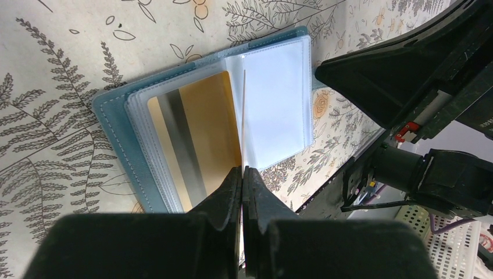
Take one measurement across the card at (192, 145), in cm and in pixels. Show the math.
Physical size ≈ 5.1 cm
Edges: (165, 155), (237, 130)
Size in pixels = √((237 − 165)² + (155 − 130)²) = 76 px
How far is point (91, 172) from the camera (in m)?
0.127
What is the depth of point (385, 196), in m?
0.518
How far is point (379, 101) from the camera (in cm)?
20.5
